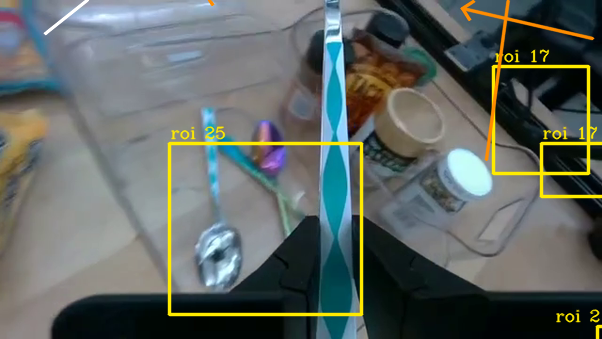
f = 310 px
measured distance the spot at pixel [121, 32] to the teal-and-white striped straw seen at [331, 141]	0.338 m.
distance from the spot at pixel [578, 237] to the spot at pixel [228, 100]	0.544 m.
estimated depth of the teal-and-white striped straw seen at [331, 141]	0.111 m.
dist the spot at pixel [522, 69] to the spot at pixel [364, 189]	0.367 m.
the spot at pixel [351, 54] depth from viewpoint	0.278 m.
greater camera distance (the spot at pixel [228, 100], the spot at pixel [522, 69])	The spot at pixel [522, 69].
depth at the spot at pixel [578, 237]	0.456 m.
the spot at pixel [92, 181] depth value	0.252 m.
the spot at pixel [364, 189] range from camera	0.320 m.
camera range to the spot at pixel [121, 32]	0.333 m.
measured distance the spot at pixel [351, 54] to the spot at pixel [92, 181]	0.250 m.
